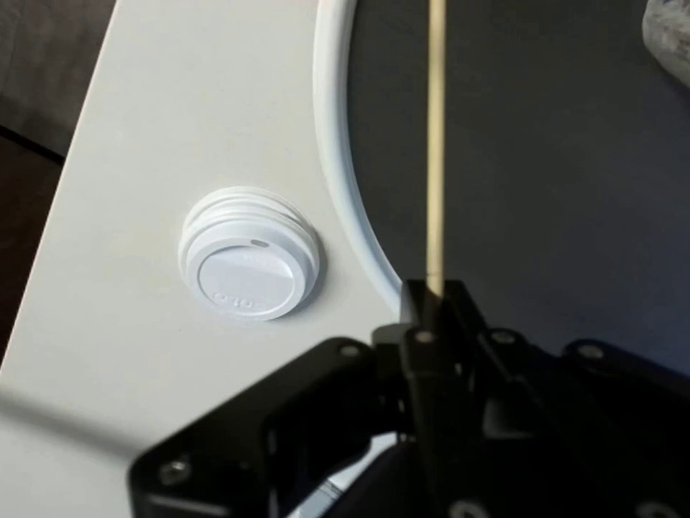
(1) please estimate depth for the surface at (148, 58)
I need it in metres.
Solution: Somewhere near 0.296 m.
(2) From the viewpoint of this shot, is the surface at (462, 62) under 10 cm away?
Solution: no
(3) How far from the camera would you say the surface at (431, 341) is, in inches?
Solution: The depth is 5.0 in.
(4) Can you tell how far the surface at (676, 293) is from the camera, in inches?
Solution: The depth is 13.4 in.
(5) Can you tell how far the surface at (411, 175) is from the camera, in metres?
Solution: Close to 0.304 m.
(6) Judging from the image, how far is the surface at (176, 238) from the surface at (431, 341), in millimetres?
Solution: roughly 265 mm
